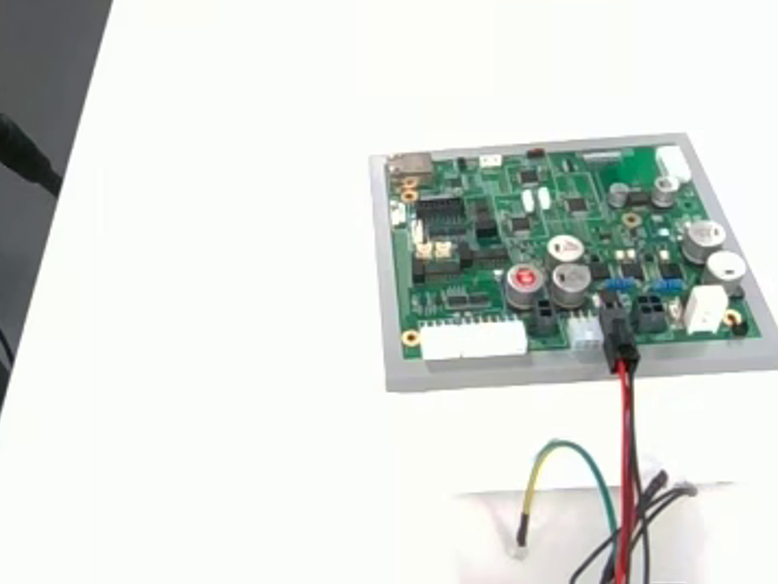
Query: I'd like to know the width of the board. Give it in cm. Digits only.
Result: 18.9
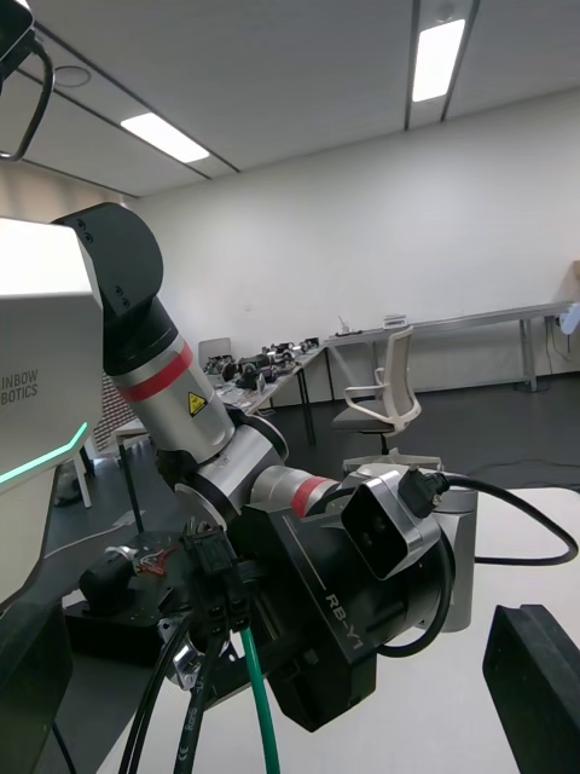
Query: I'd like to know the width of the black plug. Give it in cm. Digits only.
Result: 2.1
